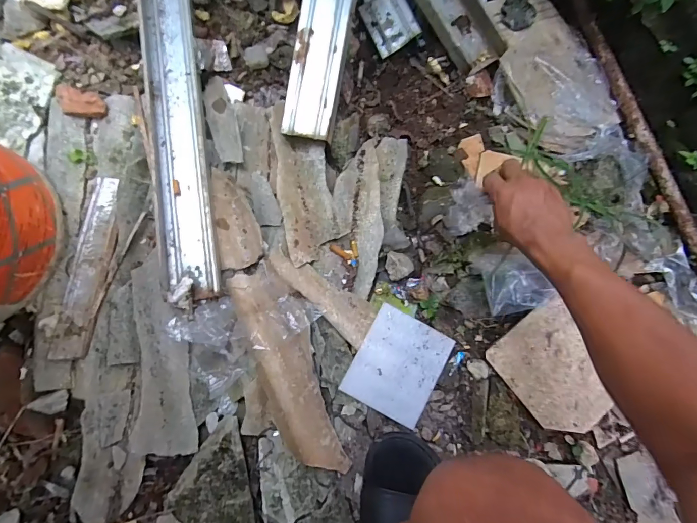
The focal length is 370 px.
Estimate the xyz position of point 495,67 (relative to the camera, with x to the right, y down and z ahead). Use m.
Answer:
(0.234, -0.309, 0.585)

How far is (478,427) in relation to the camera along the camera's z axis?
52.0 centimetres

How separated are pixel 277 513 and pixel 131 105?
621mm

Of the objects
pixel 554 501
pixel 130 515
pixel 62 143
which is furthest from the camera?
pixel 62 143

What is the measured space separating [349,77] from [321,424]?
1.778ft

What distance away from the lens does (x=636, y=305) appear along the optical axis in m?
0.322

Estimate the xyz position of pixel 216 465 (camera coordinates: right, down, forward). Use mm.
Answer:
(-170, 261, 470)

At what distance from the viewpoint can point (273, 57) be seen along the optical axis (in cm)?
62.3

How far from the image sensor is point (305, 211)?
577mm

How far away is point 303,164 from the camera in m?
0.584

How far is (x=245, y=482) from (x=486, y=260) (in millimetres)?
444

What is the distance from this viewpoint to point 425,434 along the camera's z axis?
0.530 meters

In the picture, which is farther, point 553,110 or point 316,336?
point 553,110

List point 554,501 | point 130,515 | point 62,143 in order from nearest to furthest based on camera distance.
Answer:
point 554,501 < point 130,515 < point 62,143

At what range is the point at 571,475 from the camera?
508mm

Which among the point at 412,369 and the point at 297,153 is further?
the point at 297,153

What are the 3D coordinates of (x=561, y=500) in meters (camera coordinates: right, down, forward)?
(0.107, 0.120, 0.184)

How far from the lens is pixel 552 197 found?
412 mm

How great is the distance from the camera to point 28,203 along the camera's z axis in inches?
17.56

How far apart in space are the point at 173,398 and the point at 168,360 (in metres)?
0.053

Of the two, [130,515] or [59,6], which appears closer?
[130,515]

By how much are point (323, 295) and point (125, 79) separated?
1.540ft

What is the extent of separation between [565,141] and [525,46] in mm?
169
